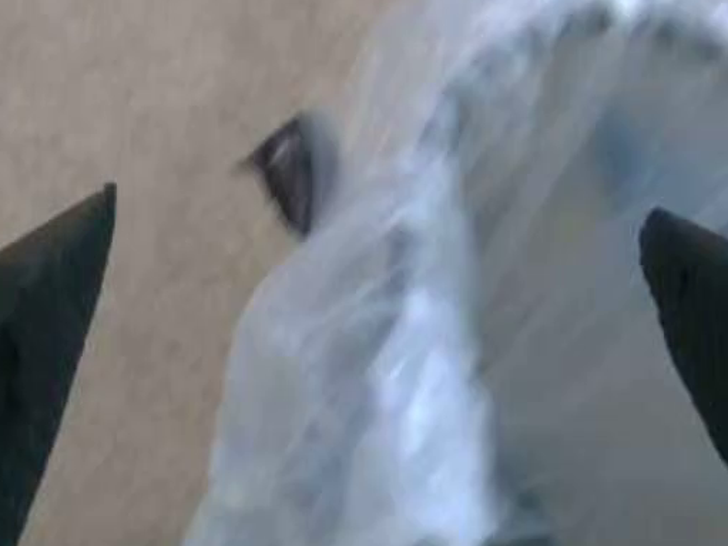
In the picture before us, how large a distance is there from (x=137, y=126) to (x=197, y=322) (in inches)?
4.89

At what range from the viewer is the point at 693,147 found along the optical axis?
0.313 metres

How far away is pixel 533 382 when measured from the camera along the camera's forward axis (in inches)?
15.64

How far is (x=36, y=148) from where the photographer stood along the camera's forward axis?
1.477ft

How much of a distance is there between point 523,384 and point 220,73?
29.0 cm

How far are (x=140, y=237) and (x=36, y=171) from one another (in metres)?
0.076

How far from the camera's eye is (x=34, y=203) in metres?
0.435

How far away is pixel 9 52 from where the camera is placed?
47.3 centimetres

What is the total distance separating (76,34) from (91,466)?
249 mm

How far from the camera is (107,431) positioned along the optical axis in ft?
1.321

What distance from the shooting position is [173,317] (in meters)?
0.440

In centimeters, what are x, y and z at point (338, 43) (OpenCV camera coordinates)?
(-2.3, -14.6, 58.0)

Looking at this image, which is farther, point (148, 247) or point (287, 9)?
point (287, 9)

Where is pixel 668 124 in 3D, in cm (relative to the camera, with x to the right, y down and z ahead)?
(13.4, -4.9, 31.1)

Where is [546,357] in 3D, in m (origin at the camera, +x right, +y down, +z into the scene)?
(0.098, 0.034, 0.385)

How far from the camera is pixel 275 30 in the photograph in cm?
56.4

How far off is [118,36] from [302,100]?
0.146 meters

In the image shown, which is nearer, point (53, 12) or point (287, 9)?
point (53, 12)

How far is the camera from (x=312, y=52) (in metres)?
0.568

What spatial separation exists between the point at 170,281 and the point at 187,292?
0.041ft
